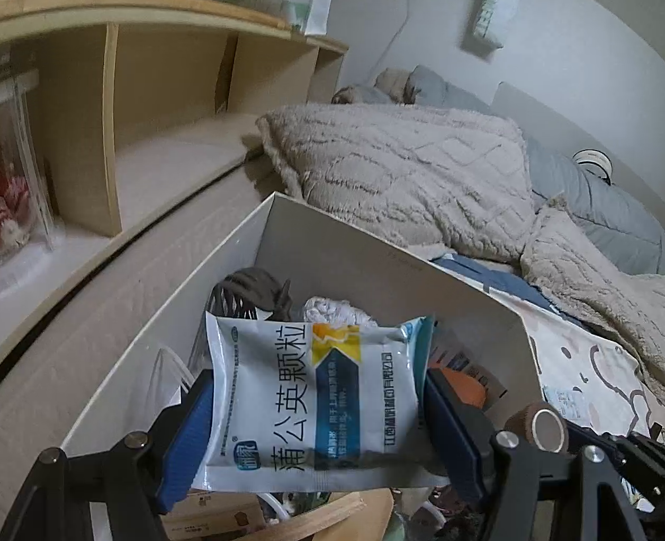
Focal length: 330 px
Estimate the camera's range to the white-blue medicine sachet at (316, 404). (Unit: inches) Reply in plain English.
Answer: That's 4.0 in.
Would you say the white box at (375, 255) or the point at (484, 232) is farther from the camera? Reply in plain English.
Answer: The point at (484, 232) is the more distant one.
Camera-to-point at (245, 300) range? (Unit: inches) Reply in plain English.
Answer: I'd estimate 8.5 in.
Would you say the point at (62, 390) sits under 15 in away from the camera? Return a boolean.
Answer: true
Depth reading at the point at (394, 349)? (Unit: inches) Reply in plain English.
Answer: Approximately 4.3 in.
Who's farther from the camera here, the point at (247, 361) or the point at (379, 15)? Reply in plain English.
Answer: It's the point at (379, 15).
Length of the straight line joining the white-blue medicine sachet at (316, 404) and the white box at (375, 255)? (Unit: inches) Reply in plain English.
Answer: I'd say 7.6 in.
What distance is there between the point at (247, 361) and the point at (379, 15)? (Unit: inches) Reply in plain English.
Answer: Around 49.4 in.
